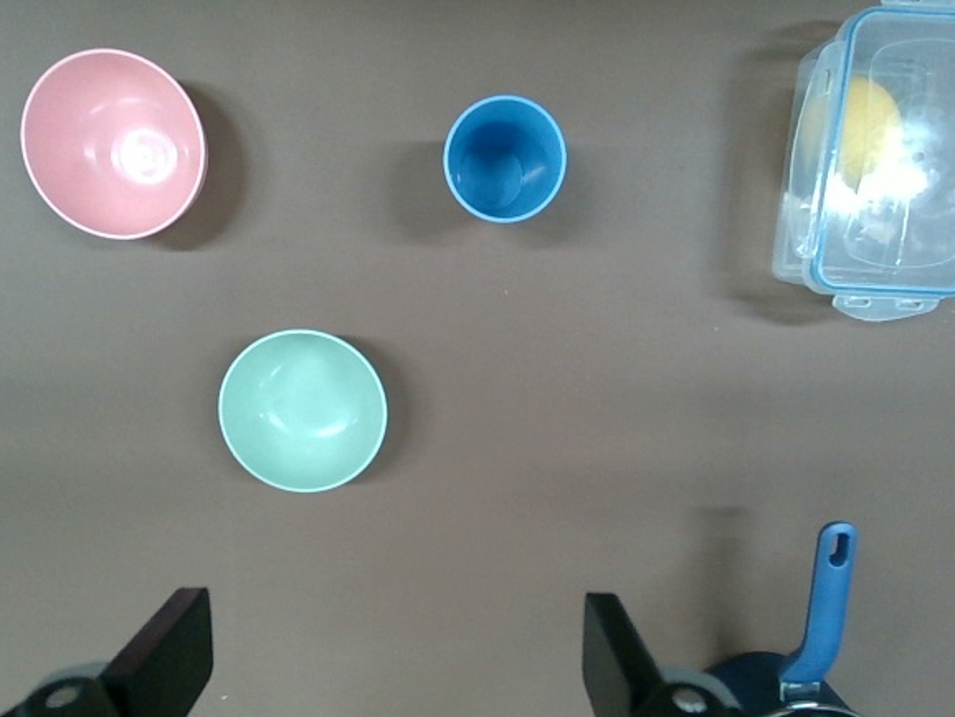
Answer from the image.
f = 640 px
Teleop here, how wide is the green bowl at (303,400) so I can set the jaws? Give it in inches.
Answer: 5.3 in
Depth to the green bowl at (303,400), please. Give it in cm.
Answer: 56.4 cm
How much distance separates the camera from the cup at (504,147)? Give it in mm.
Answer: 515 mm
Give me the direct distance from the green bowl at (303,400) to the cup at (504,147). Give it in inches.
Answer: 10.8 in
